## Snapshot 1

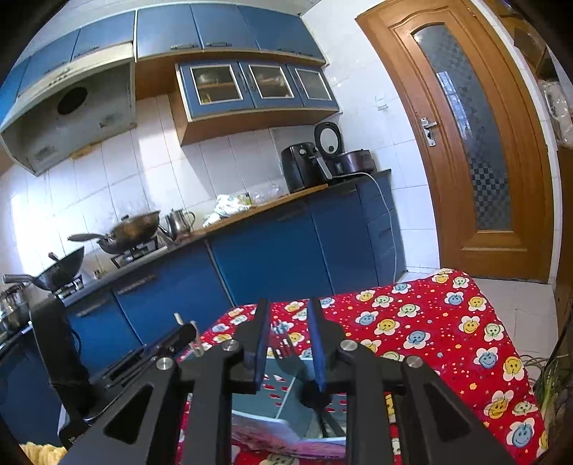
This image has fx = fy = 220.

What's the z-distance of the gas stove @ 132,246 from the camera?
29.1 in
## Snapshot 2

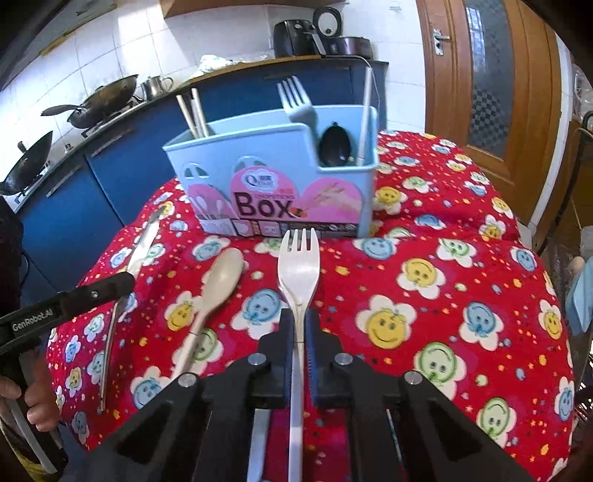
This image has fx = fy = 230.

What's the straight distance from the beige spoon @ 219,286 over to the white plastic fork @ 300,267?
2.8 in
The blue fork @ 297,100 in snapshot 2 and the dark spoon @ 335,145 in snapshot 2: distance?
2.2 in
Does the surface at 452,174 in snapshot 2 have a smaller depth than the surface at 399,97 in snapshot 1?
Yes
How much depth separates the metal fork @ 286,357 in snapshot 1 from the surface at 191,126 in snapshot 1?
27.8 in
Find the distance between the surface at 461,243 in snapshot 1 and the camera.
41.2 in
